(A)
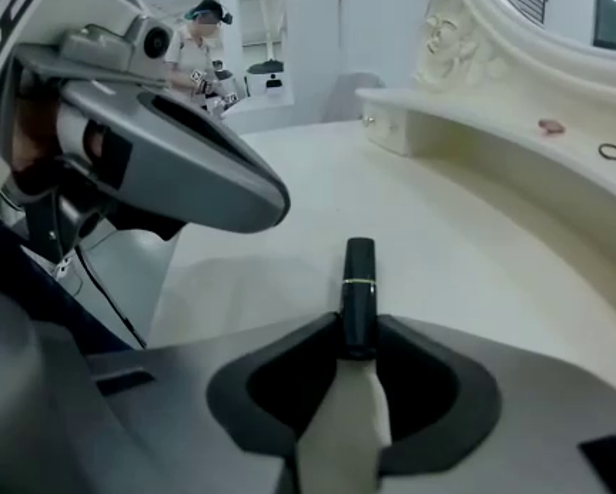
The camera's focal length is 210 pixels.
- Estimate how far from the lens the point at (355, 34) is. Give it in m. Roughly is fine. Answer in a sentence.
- The camera is 0.57 metres from the point at (355, 34).
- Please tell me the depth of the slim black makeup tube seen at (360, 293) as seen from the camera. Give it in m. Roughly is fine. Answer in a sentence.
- It's about 0.12 metres away.
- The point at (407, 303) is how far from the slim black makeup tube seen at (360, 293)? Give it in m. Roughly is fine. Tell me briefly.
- Roughly 0.03 metres in a straight line.
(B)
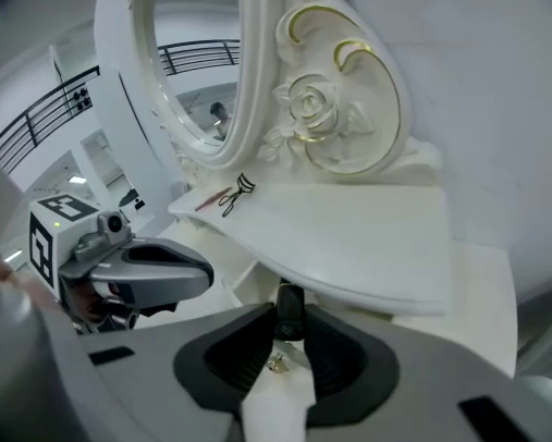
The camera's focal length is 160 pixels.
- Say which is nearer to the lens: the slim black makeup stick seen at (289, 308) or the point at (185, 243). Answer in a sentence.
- The closer one is the slim black makeup stick seen at (289, 308).
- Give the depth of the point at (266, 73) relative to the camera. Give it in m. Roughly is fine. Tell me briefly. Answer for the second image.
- Somewhere near 0.15 metres.
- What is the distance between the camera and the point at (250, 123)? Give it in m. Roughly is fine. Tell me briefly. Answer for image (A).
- About 1.02 metres from the camera.
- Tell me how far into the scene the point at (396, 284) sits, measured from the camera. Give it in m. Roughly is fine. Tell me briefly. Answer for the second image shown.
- 0.08 metres.
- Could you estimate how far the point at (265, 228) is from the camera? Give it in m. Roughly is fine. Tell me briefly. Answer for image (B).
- Close to 0.19 metres.
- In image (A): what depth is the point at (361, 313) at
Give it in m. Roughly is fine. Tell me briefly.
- 0.11 metres, roughly.
